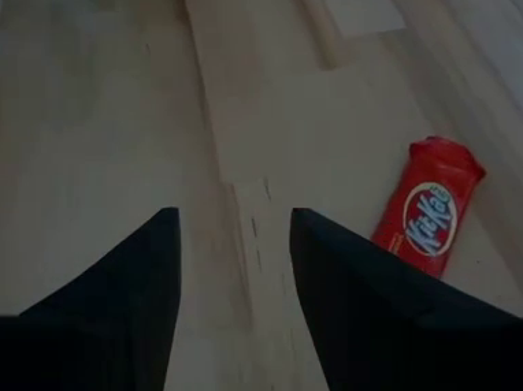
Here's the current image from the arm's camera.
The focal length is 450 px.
Input: In the camera image, which side of the red candy bar wrapper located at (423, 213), left or right, is the one nearer the gripper?
Output: Left
Input: Once the photo is flipped left to right, which side of the frame holds the red candy bar wrapper, left or right?
Output: Left
